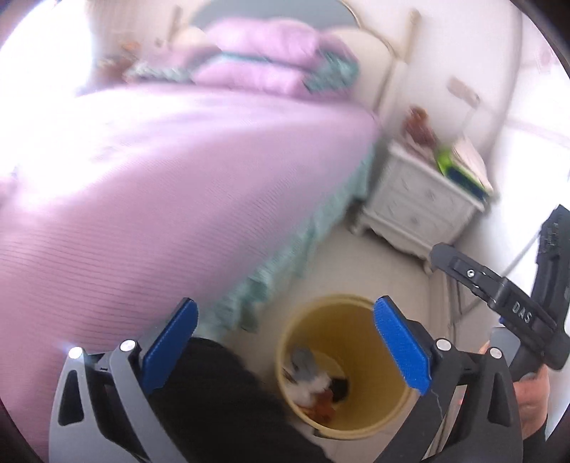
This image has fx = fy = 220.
Seen from the camera, the point at (x=442, y=354) lies at a depth of 55 mm.
Seen from the camera, the point at (x=248, y=151) lies at a depth of 269 mm.
Seen from the camera, the point at (x=450, y=300) lies at a depth of 684 mm.
Seen from the camera, the point at (x=125, y=256) lies at a depth of 124 mm.
Seen from the camera, the point at (x=274, y=93) lies at a depth of 649 mm.
